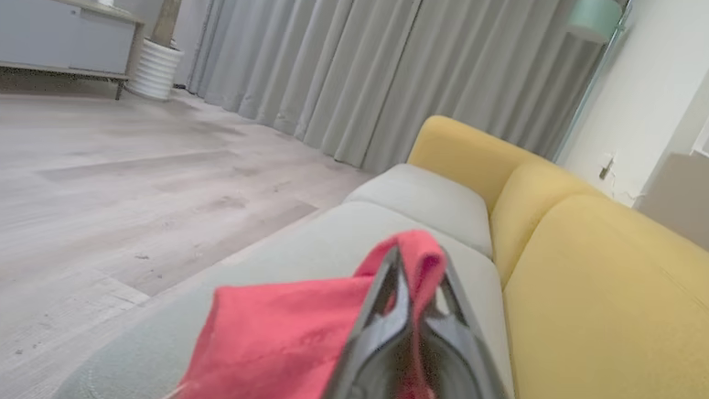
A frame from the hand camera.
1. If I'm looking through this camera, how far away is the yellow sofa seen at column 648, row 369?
Around 45 cm.
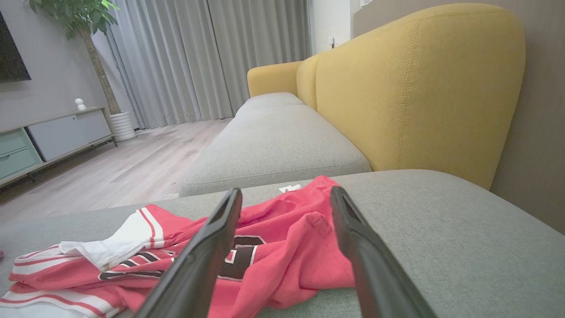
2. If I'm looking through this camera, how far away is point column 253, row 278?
Around 18 cm.
